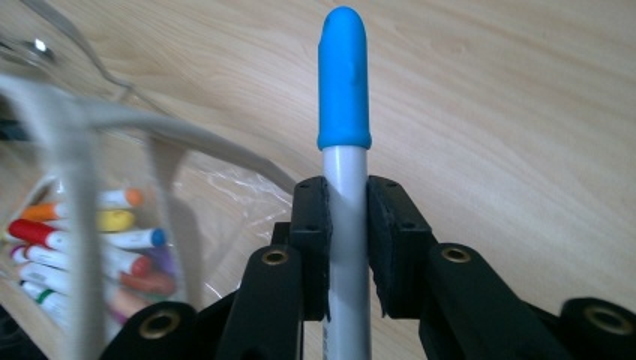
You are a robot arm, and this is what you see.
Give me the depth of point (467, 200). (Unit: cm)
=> Approx. 25.6 centimeters.
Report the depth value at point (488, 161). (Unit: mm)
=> Approx. 263 millimeters.
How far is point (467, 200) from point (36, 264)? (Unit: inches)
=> Approx. 14.0 inches.
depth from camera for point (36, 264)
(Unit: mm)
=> Approx. 268 millimeters.
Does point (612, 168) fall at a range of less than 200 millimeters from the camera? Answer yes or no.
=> No.
